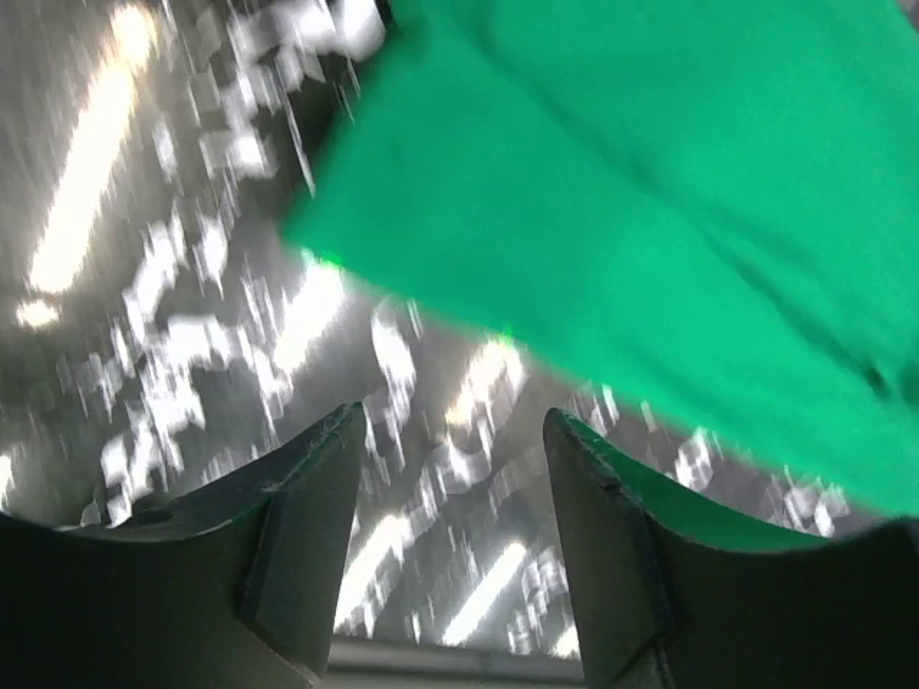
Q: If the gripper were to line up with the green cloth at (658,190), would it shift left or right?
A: right
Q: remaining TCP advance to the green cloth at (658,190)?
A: 5.2 inches
